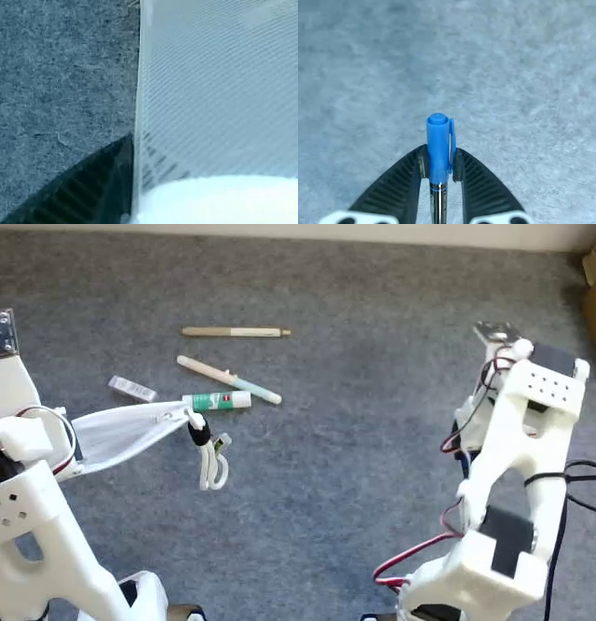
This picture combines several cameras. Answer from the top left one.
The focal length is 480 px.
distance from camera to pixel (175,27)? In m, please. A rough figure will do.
0.23 m

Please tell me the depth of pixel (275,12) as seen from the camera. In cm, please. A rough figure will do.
23 cm

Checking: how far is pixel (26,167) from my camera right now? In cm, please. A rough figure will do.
27 cm

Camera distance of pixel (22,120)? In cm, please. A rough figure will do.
27 cm

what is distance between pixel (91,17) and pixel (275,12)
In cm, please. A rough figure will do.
10 cm

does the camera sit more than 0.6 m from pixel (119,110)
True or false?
False

